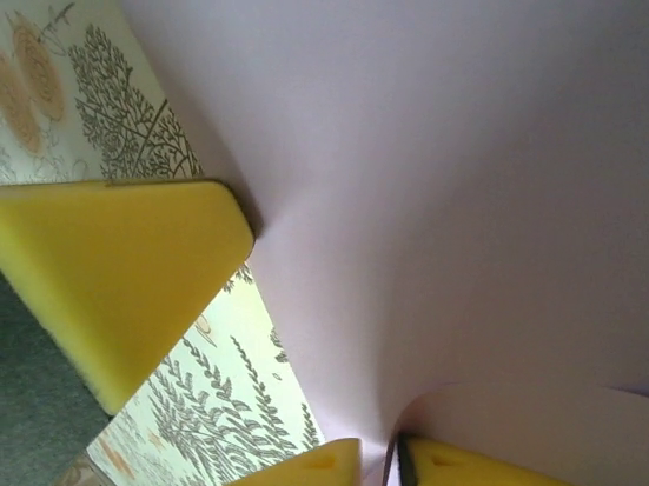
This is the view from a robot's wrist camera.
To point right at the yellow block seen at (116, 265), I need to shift 4 centimeters to the left and 5 centimeters up.
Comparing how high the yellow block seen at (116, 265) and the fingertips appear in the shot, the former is higher.
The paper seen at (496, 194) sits 6 centimeters from the gripper's fingertips.
